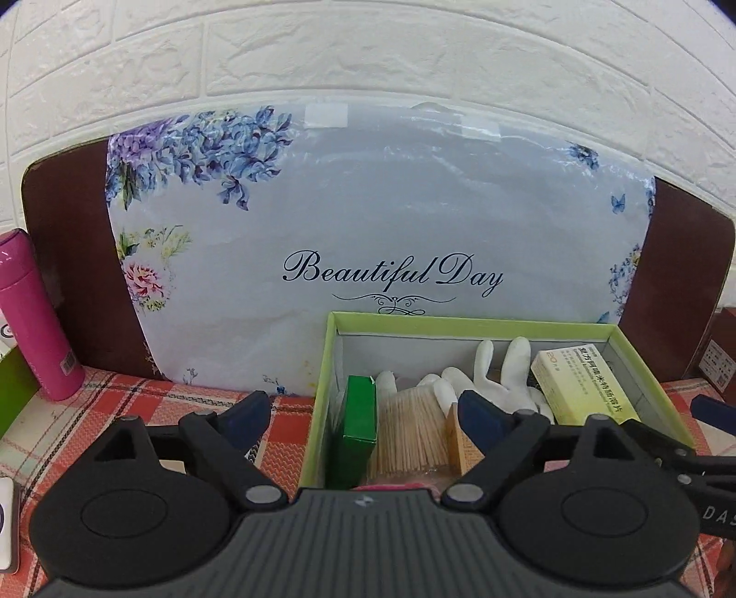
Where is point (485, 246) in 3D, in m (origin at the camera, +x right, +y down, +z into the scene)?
(0.095, -0.050, 0.249)

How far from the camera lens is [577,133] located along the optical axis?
0.717ft

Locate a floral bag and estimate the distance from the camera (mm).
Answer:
(368, 221), 240 mm

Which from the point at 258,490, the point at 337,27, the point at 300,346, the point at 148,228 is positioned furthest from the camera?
the point at 300,346

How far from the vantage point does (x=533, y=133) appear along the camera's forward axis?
0.684ft

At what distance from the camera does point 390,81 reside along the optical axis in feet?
0.687

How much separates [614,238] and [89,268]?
0.500 metres

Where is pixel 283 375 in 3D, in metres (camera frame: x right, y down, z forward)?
(-0.076, 0.061, 0.318)

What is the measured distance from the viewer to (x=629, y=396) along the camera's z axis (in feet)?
0.775

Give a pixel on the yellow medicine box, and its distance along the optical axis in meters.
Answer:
[582,391], 0.220 meters

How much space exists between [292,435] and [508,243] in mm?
240

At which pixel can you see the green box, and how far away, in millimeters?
(360, 428), 203 millimeters

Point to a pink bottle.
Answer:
(37, 318)

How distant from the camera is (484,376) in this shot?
10.18 inches

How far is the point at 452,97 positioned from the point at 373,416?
0.771 feet

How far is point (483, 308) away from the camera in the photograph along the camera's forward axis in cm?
27.5

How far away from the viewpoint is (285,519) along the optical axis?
0.173 feet

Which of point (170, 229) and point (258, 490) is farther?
point (170, 229)

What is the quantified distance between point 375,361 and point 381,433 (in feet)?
0.258

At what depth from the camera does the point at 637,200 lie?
0.726 ft

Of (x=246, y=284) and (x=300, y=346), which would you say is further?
(x=300, y=346)

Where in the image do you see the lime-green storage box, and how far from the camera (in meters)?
[460,324], 0.277 meters
